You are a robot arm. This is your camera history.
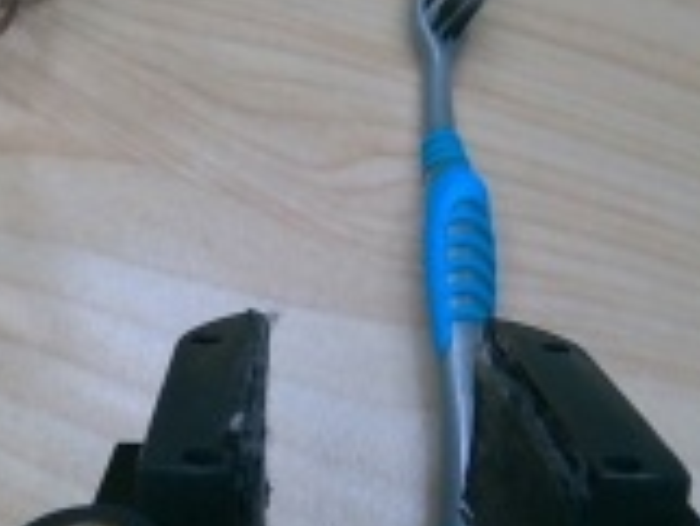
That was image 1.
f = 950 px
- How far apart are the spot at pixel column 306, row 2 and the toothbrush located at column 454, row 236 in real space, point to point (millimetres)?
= 79
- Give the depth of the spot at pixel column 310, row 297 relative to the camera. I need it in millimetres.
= 168
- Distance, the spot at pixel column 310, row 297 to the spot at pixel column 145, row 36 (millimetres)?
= 75
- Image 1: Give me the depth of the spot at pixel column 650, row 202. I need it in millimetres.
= 187
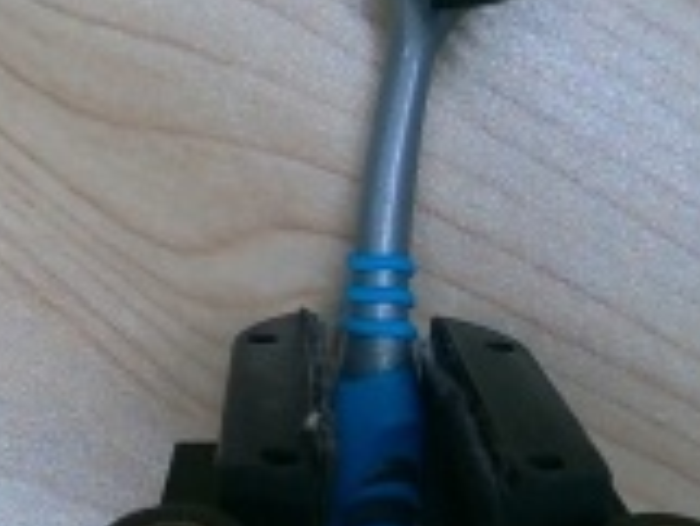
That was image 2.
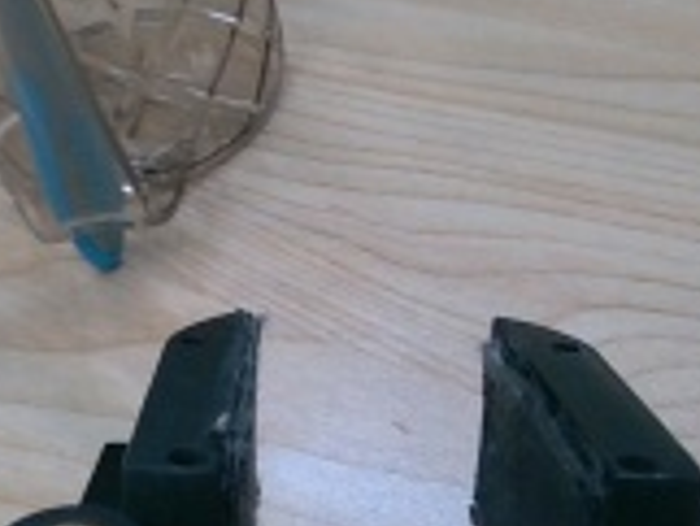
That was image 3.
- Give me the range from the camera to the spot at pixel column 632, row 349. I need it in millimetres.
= 160
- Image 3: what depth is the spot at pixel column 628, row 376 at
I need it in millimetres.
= 157
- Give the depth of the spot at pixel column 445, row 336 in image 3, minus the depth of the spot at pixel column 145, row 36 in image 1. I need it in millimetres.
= -38
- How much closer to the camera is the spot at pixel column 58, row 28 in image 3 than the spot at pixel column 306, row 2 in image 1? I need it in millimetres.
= 77
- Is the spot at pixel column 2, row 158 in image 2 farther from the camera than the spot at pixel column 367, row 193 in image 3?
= nope
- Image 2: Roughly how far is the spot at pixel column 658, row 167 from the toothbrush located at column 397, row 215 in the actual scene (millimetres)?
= 32
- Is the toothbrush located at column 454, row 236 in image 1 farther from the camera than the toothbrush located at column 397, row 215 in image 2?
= yep
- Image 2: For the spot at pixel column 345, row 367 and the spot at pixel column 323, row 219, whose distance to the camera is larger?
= spot at pixel column 323, row 219
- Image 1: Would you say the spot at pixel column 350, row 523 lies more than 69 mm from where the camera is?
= yep
